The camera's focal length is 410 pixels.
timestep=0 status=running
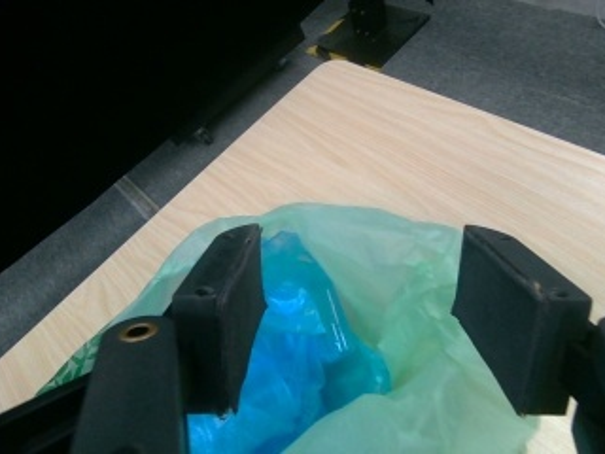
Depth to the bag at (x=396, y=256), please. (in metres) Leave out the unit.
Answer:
0.182
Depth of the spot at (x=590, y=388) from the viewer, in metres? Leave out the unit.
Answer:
0.064
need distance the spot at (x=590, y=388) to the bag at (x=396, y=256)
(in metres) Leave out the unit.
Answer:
0.118
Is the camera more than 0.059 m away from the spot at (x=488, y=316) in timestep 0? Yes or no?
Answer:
Yes.
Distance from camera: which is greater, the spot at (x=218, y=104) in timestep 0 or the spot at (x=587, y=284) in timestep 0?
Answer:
spot at (x=218, y=104) in timestep 0
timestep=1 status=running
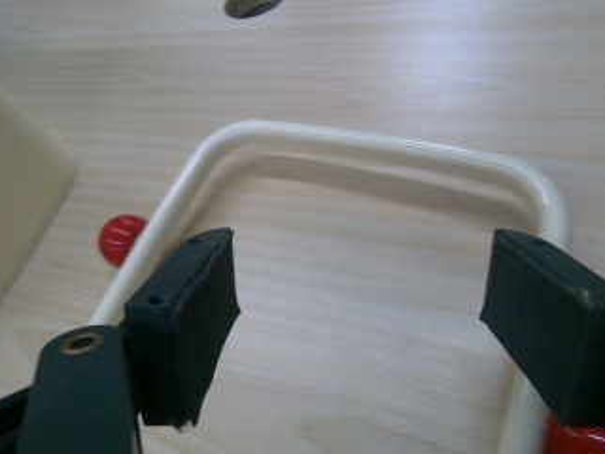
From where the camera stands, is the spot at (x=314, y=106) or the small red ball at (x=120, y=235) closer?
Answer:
small red ball at (x=120, y=235)
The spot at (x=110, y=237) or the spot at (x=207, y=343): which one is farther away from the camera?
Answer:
spot at (x=110, y=237)
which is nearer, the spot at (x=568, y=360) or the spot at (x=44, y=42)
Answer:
spot at (x=568, y=360)
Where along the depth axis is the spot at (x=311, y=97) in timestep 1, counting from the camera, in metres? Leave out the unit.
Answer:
0.230
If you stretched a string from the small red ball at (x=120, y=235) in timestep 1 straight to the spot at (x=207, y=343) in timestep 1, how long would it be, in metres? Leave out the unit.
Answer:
0.124
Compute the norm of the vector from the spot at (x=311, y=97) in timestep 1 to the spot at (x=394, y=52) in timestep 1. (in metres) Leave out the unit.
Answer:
0.055
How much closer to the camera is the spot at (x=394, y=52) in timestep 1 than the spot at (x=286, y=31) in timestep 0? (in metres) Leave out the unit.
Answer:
1.115
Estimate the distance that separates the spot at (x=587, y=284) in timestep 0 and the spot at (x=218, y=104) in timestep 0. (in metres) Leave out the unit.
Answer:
1.220
